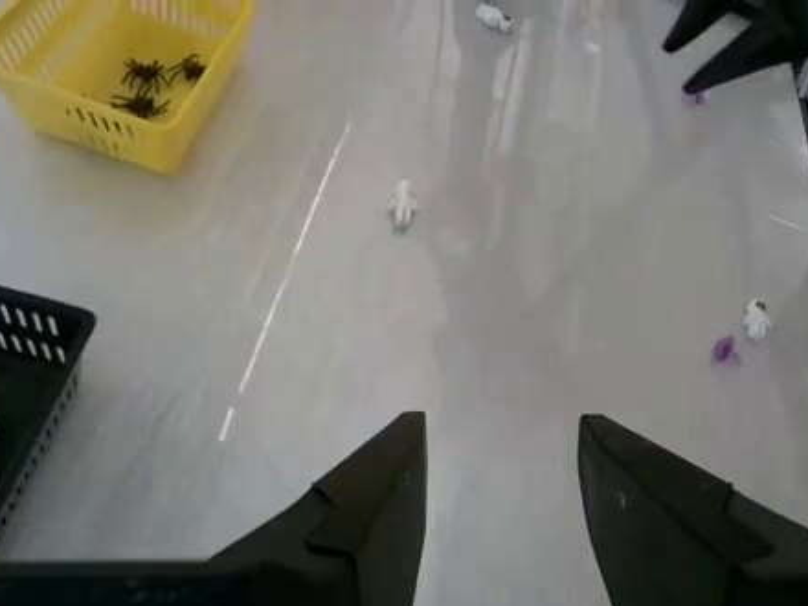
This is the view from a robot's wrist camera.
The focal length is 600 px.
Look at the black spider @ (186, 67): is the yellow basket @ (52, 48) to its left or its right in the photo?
left
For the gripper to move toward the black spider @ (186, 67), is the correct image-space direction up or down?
up
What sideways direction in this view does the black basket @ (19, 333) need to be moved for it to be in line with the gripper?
right
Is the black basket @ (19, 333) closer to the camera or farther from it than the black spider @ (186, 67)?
closer
